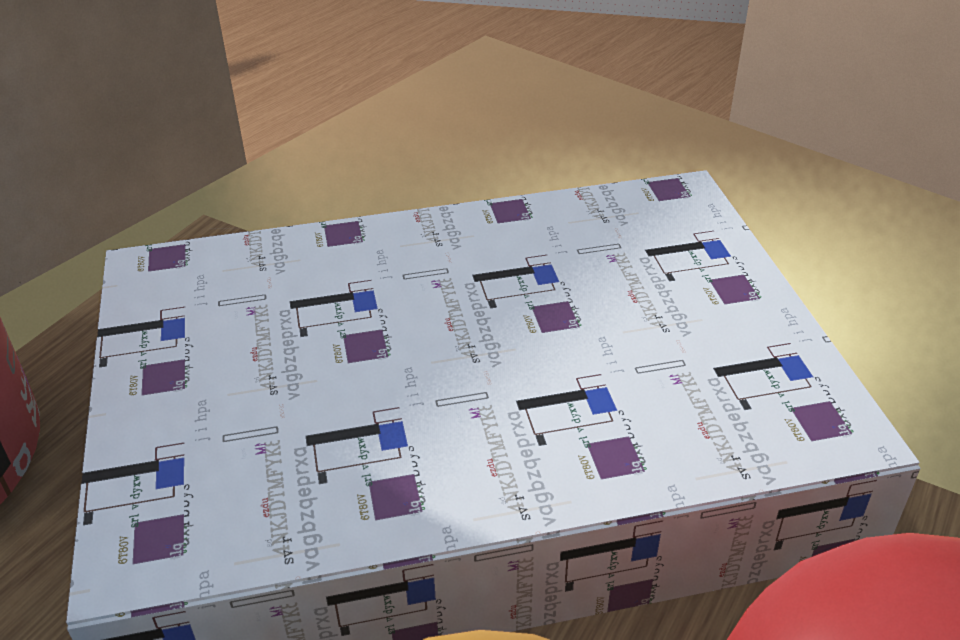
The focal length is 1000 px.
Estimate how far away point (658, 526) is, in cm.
22.6
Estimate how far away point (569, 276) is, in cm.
28.9
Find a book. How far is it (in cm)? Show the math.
Pixel: (464, 422)
Edge pixels: (83, 471), (850, 368)
Size in the image = sqrt((850 - 83)^2 + (471 - 368)^2) = 774 px
Actual size: about 19.2 cm
Distance = focal length * actual size / size in the image = 1000 * 19.2 / 774 = 24.8 cm
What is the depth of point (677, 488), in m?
0.229
